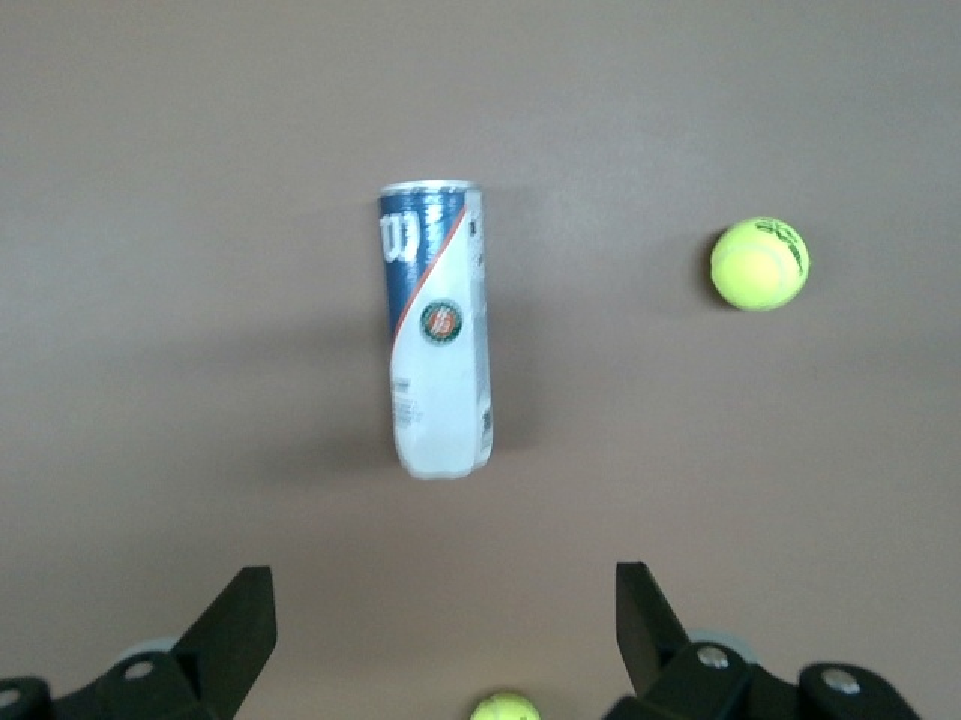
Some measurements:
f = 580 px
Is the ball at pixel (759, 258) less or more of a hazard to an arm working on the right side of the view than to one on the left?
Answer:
more
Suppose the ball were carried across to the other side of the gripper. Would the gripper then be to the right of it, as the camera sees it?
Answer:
yes
